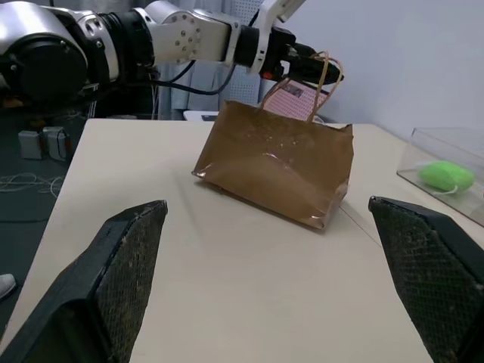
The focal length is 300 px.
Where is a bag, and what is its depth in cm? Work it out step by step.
Position in the image: (280, 162)
Edges: (212, 127), (348, 183)
Size in the image = √((348 - 212)² + (183 - 127)²) = 147 px
Actual size ≈ 19.7 cm
Distance = focal length × actual size / size in the image = 300 × 19.7 / 147 = 40.2 cm
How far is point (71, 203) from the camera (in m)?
0.37
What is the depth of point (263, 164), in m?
0.40
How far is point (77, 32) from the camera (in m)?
0.26
